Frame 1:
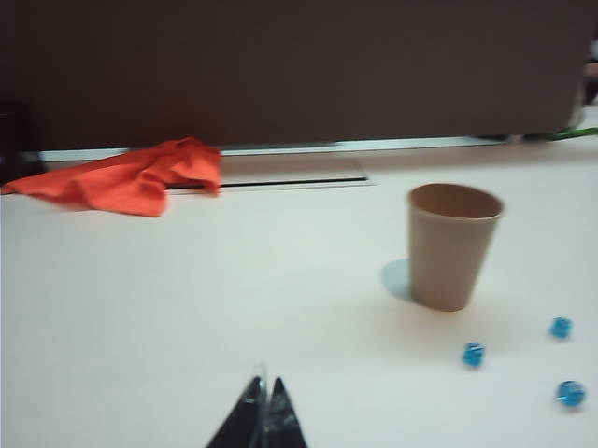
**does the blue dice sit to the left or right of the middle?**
right

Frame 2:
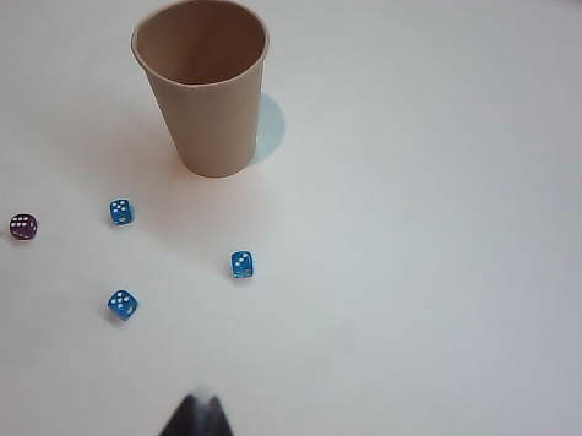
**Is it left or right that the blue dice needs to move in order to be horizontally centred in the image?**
right

